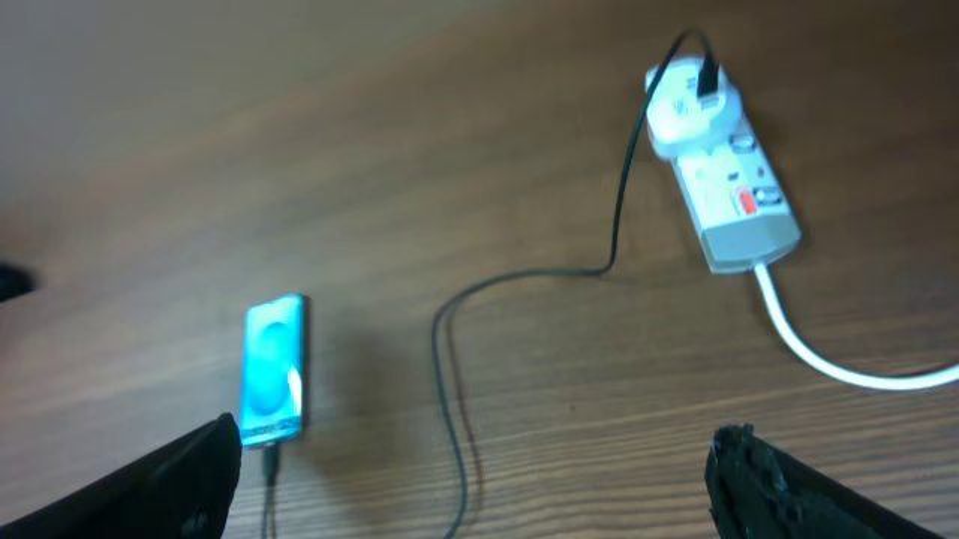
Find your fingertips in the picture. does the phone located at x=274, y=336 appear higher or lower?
Higher.
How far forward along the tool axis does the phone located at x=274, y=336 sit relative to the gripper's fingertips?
0.343 meters forward.
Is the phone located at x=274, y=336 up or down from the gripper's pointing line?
Down.
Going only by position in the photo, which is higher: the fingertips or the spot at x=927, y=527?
The fingertips.
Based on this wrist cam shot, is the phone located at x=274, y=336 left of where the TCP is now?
Yes.
